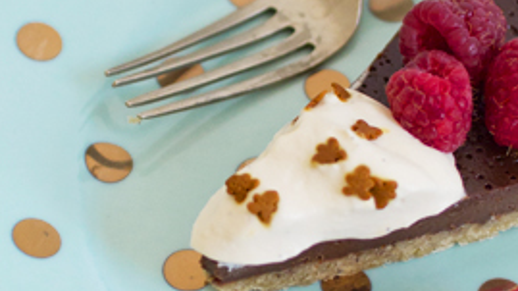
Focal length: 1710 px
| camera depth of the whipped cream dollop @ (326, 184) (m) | 0.354 |
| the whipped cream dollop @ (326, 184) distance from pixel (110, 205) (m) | 0.045 |
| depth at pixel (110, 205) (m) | 0.356 |
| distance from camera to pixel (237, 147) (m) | 0.370 |
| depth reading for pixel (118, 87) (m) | 0.374 |
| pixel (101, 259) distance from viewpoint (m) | 0.348 |
